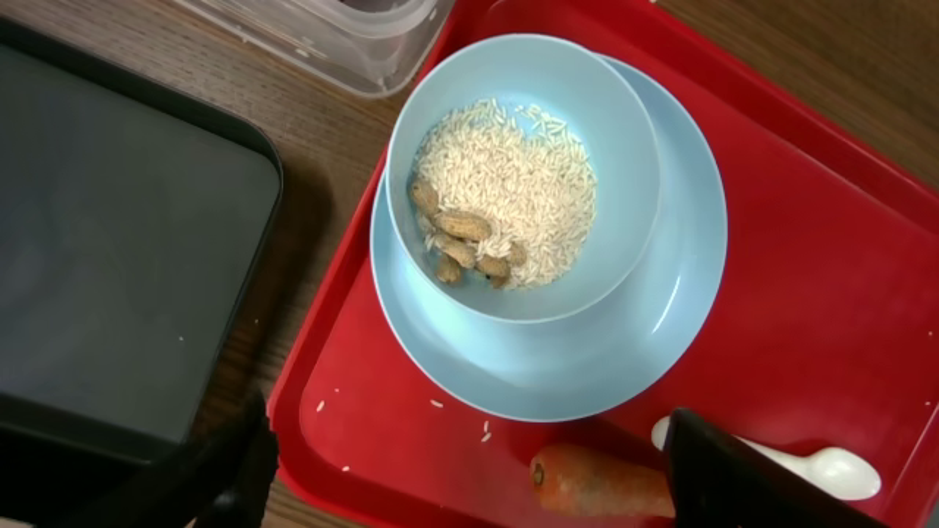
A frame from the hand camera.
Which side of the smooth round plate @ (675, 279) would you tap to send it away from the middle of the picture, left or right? left
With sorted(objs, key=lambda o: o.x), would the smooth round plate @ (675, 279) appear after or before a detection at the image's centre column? after
